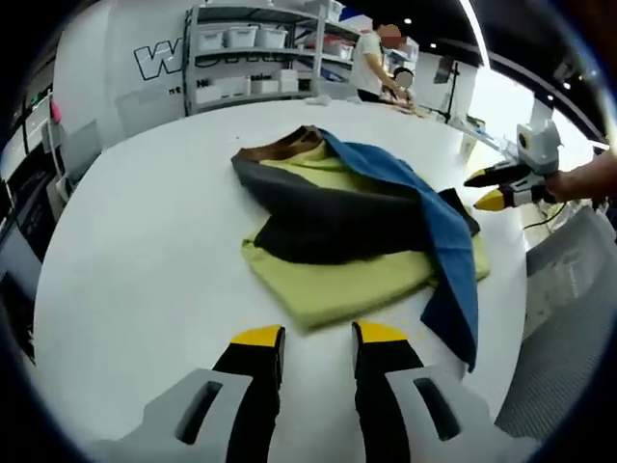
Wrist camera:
Depth to point column 452, row 199, please. Roughly is fine. Answer in a sentence.
Along the camera's viewing axis, point column 452, row 199 is 23 cm out.
What distance separates the garment @ column 337, row 231 from the camera? Roughly is fine. Answer in a sentence.
The camera sees the garment @ column 337, row 231 at a depth of 16 cm.
Tell me how far into the scene the white table @ column 145, row 241 sits, measured from the camera. Roughly is fine. Answer in a sentence.
The estimated depth of the white table @ column 145, row 241 from the camera is 17 cm.
Determine the distance from point column 400, row 293 to point column 419, row 154. Roughly is fine. Answer in a sentence.
The distance from point column 400, row 293 to point column 419, row 154 is 43 cm.
Can you tell me whether point column 242, row 291 or point column 419, row 154 is closer to the camera? Answer in a sentence.
Of point column 419, row 154 and point column 242, row 291, the one nearer the lens is point column 242, row 291.
I'd like the distance from the camera to point column 456, row 220. Roughly is fine. Answer in a sentence.
Point column 456, row 220 has a depth from the camera of 16 cm.
What is the distance between the camera and point column 400, row 293? Roughly is fine. Answer in a sentence.
Looking through the camera, point column 400, row 293 is about 15 cm away.
